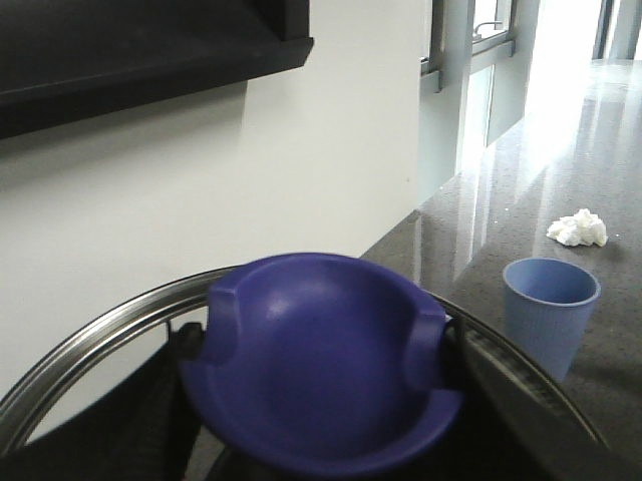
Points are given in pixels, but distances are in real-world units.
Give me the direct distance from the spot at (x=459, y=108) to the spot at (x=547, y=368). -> about 50.7 inches
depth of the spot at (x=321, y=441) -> about 3.8 inches
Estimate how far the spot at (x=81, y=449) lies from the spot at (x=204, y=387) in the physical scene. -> about 0.9 inches
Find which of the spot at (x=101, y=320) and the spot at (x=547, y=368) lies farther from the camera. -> the spot at (x=547, y=368)
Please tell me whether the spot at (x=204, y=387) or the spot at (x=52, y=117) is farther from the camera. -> the spot at (x=52, y=117)
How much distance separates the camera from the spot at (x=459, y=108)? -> about 64.0 inches
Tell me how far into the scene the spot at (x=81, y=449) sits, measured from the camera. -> about 2.9 inches
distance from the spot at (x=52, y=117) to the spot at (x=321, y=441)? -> about 9.1 inches
